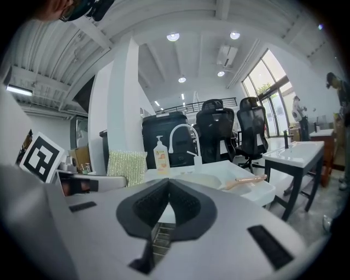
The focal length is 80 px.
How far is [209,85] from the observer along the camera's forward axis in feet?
16.297

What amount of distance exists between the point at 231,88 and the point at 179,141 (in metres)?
7.065

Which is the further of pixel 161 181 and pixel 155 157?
pixel 155 157

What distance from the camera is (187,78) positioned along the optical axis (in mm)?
4720

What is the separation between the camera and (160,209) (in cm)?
8.3

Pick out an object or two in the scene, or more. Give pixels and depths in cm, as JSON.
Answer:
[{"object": "pan", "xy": [208, 181], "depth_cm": 45.2}, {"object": "scrubber", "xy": [125, 167], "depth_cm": 16.8}]

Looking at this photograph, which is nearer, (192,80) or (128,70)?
(128,70)

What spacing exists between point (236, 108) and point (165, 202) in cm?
729.3

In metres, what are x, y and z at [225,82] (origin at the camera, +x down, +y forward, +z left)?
(-4.146, 4.685, -3.898)

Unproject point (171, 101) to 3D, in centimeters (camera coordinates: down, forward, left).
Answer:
(-278.1, 575.4, -0.3)

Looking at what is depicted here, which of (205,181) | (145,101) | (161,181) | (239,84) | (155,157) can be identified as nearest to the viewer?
(161,181)

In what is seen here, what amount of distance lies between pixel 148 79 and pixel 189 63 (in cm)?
269.4

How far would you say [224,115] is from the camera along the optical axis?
870mm

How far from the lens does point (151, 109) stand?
3.327 metres

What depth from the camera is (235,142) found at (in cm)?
110.2

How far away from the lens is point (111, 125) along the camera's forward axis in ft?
1.876

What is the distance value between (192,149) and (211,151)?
0.285 meters

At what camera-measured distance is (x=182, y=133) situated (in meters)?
0.837
